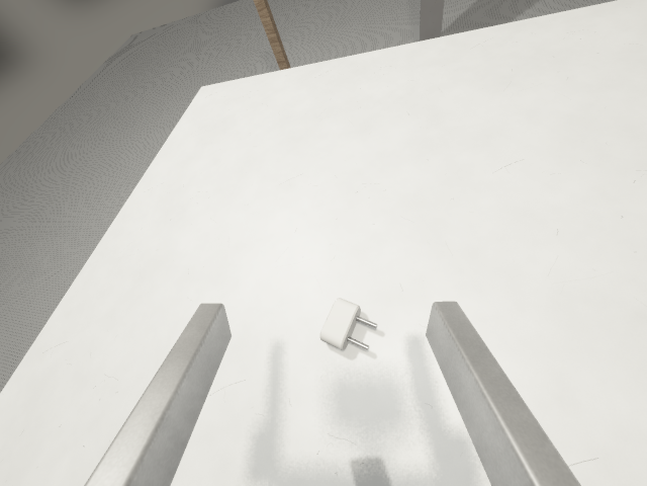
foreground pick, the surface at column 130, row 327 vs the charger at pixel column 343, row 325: The charger at pixel column 343, row 325.
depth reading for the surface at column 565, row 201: 23.9 centimeters.
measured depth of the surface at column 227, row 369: 24.6 centimeters.
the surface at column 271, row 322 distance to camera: 25.8 centimeters.
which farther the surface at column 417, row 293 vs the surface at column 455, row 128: The surface at column 455, row 128.
